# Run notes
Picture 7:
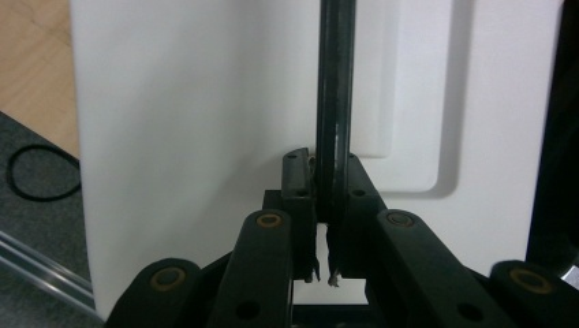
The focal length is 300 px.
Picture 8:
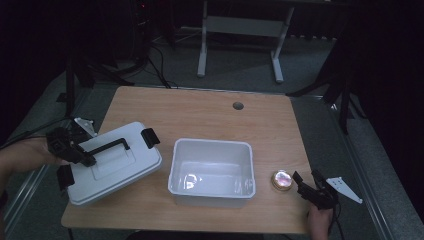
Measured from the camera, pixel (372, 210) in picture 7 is 0.08 metres away.
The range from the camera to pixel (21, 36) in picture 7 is 0.24 metres.
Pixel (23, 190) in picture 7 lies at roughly 0.86 metres from the camera.
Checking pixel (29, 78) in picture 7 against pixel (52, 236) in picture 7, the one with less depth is pixel (29, 78) in picture 7.
